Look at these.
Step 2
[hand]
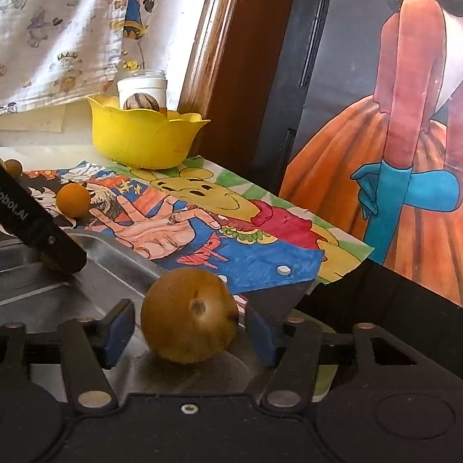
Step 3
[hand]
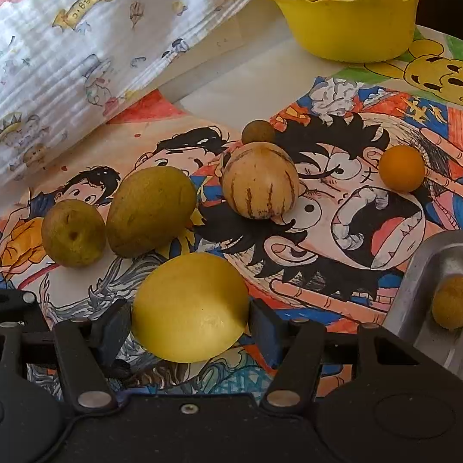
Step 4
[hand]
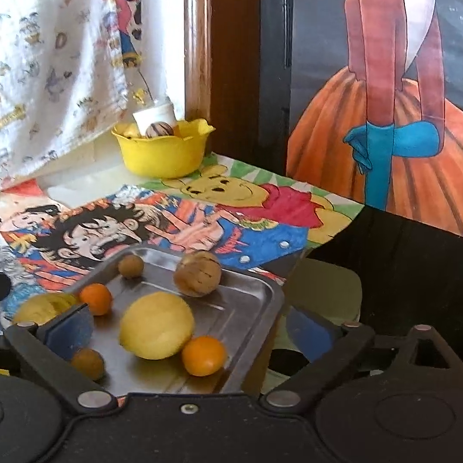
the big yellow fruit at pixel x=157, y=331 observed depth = 23.6 cm.
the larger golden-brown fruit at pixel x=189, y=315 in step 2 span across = 4.1 cm.
